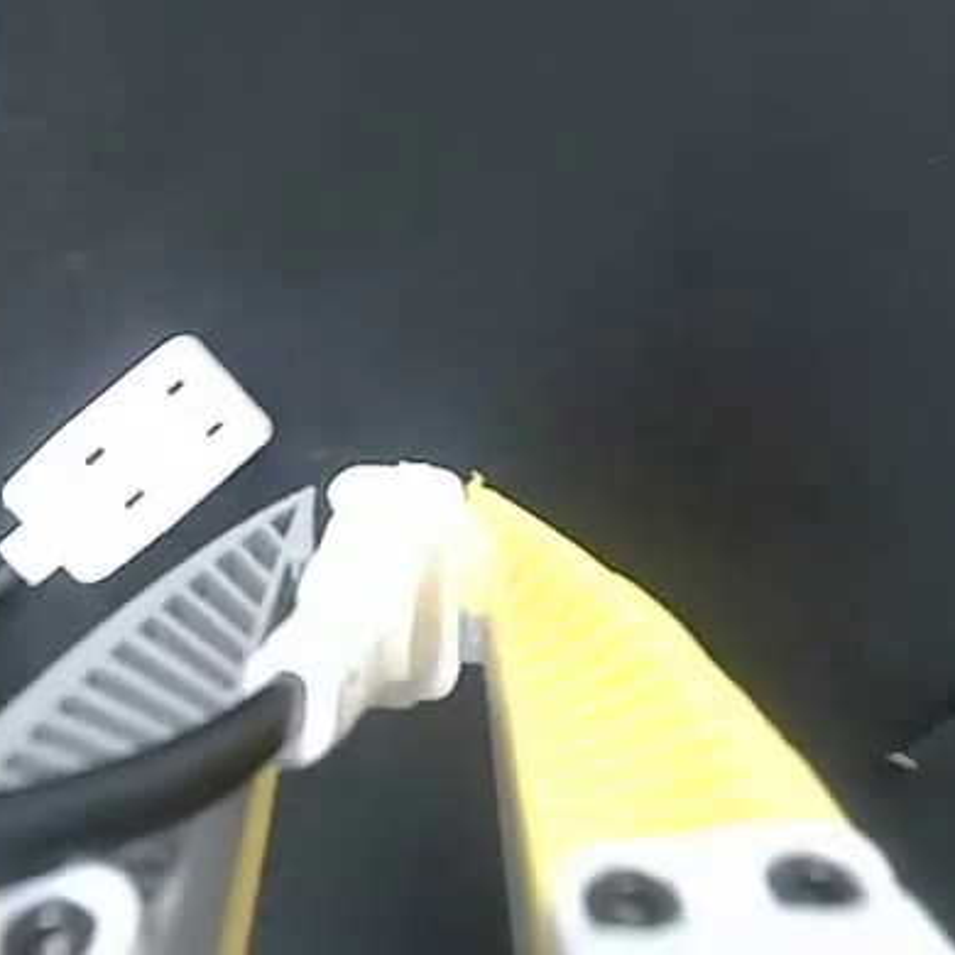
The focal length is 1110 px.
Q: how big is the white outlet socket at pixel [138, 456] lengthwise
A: roughly 6.1 cm
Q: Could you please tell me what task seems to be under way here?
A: The gripper seems to be handling a white connector attached to a black cable.
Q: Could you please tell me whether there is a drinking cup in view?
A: No, there is no drinking cup in view.
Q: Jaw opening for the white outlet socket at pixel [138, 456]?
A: roughly 3.2 cm
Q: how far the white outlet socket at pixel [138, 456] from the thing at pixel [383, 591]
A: roughly 14.2 cm
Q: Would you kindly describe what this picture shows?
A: A gripper with one yellow finger and one grey ribbed finger holds a white piece with a black cable above a dark surface, with another white slotted piece lying to the left.
